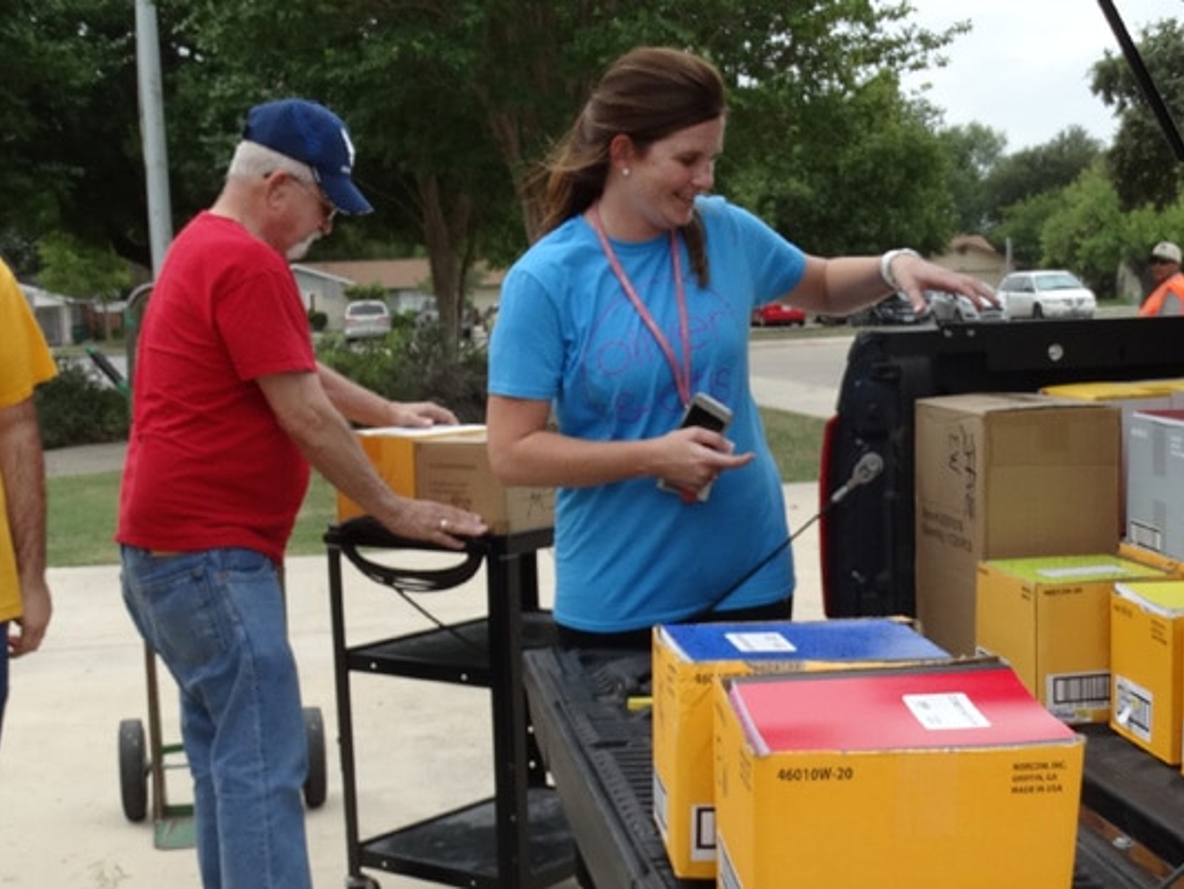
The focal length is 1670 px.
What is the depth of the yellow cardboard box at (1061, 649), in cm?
231.2
